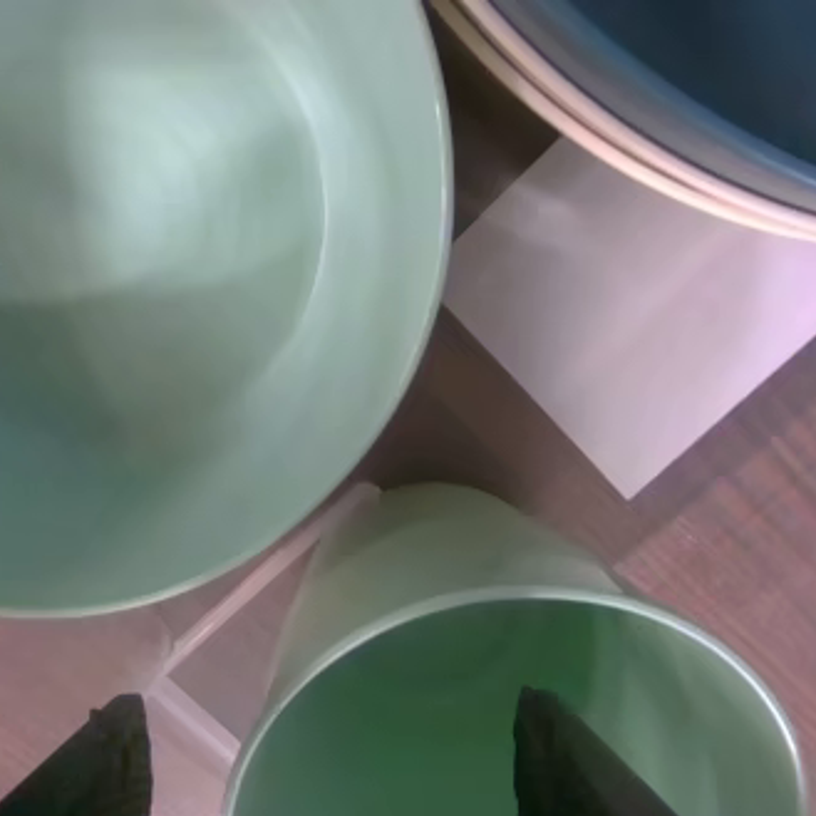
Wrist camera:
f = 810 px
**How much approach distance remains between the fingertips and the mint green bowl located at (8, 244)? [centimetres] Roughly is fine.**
8 cm along the approach axis.

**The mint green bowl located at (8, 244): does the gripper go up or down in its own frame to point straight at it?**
Shift up.

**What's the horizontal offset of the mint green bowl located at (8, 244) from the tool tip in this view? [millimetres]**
Something like 58 mm left.

